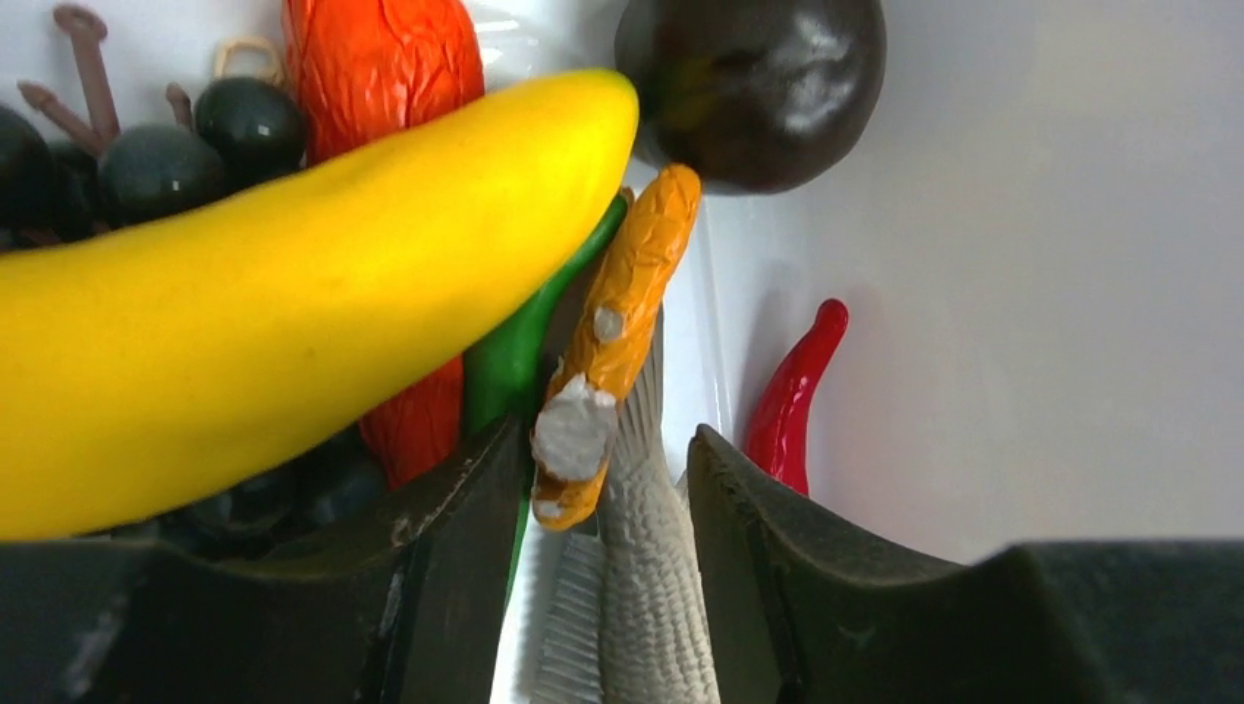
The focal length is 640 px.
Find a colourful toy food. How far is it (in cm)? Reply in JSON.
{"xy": [213, 330], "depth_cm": 7.6}
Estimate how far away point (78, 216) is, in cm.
10.8
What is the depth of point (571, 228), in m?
0.112
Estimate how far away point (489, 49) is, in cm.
14.9
